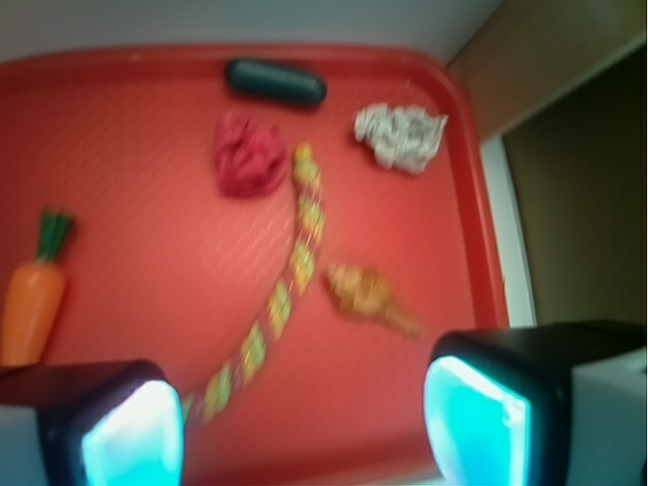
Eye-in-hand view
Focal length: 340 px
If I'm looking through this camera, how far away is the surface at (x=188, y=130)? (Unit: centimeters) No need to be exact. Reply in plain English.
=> The depth of the surface at (x=188, y=130) is 23 cm.
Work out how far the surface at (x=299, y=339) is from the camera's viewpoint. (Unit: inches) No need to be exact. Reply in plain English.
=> In this image, the depth of the surface at (x=299, y=339) is roughly 9 in.
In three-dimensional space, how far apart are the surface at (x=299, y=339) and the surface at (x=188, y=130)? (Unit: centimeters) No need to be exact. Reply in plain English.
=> In the real scene, the surface at (x=299, y=339) and the surface at (x=188, y=130) are separated by 16 cm, point to point.
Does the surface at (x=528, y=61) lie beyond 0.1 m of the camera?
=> yes
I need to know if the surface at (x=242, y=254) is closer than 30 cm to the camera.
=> yes
